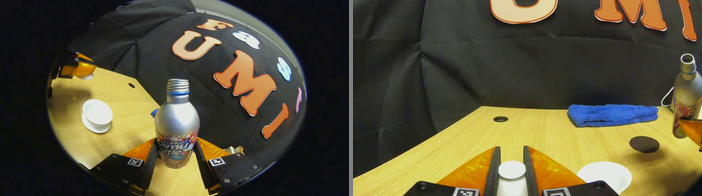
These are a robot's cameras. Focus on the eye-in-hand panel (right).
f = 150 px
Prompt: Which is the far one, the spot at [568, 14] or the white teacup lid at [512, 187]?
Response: The spot at [568, 14].

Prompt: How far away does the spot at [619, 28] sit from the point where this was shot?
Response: Roughly 45.9cm.

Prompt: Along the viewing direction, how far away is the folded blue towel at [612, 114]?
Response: Roughly 49.1cm.

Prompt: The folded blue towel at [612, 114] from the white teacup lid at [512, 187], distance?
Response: Roughly 51.8cm.

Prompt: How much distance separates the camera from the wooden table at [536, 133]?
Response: Roughly 45.7cm.

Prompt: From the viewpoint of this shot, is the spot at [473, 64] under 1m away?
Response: Yes.

